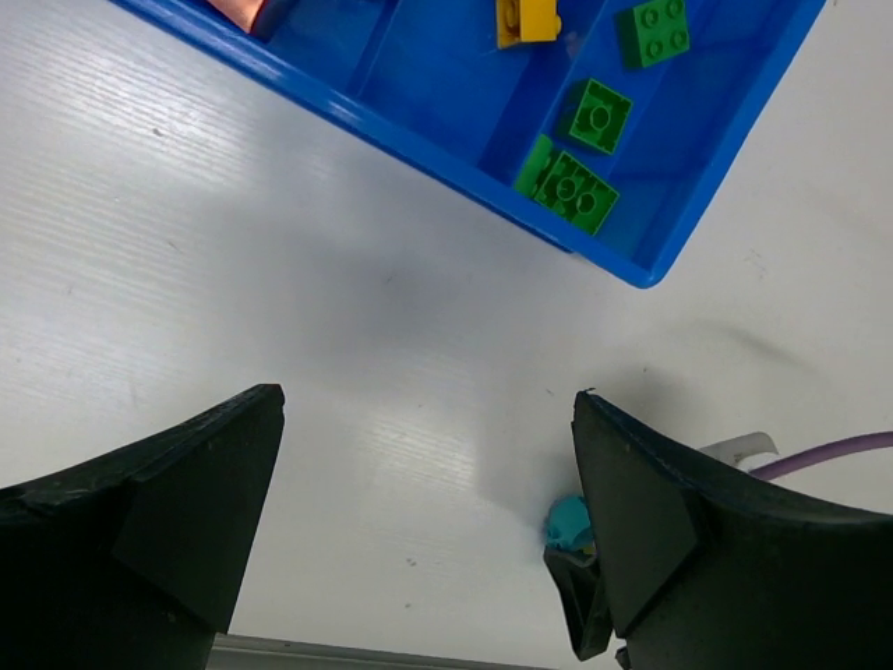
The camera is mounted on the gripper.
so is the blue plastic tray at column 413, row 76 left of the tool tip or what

Yes

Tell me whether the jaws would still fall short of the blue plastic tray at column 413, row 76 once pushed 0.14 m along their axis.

Yes

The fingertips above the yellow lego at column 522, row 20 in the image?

No

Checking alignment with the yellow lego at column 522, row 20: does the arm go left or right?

right

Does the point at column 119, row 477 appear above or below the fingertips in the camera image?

Below

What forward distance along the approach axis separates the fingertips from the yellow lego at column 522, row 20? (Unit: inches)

8.3

